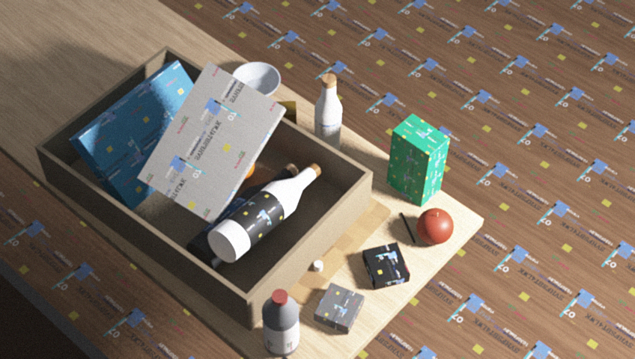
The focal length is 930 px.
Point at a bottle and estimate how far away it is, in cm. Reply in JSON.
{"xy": [328, 114], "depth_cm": 201.1}
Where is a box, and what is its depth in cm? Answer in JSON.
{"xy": [416, 160], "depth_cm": 194.4}
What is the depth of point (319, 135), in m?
2.072
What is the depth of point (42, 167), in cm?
203.0
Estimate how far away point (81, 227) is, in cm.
313.8
